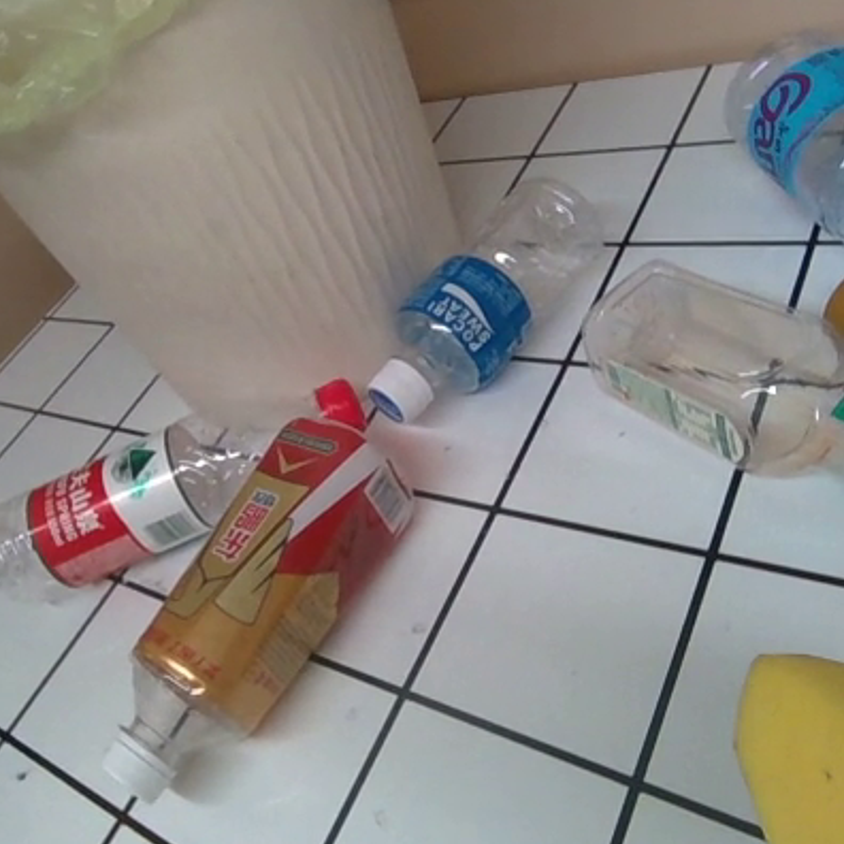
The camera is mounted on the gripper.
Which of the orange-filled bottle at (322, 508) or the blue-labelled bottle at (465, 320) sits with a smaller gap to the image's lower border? The orange-filled bottle.
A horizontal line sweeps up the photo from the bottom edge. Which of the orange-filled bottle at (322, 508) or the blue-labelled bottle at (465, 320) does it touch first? The orange-filled bottle.
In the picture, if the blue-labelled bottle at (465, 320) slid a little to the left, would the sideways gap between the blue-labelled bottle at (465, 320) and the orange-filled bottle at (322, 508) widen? No.
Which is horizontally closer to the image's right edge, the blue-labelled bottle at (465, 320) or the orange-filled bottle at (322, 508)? The blue-labelled bottle.
